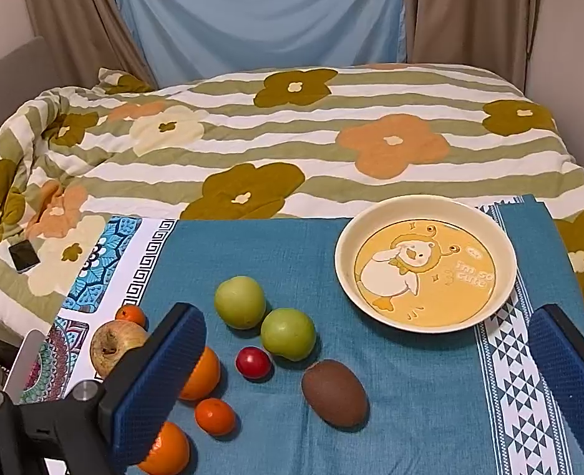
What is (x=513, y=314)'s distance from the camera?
355 mm

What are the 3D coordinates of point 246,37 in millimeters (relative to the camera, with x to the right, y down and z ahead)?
(-235, -870, 1530)

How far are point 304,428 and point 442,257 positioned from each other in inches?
9.81

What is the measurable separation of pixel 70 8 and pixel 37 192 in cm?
102.9

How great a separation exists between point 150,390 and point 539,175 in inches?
35.37

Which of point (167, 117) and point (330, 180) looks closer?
point (330, 180)

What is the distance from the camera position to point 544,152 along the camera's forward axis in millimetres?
767

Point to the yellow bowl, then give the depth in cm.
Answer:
[348,272], 41.7 cm

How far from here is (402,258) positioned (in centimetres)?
43.5

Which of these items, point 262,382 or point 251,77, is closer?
point 262,382

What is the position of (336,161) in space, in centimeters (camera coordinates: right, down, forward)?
(10.7, -18.3, 91.4)

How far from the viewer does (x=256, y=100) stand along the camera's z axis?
1228mm

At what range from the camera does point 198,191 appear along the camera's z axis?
934mm

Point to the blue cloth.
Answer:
(414, 459)

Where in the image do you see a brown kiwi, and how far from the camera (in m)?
(333, 392), 0.308 m

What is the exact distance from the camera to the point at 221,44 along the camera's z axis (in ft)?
5.11

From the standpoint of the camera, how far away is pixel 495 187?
29.69 inches

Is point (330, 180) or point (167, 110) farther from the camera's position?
point (167, 110)

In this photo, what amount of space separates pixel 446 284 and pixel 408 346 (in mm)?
87

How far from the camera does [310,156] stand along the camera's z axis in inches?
36.99
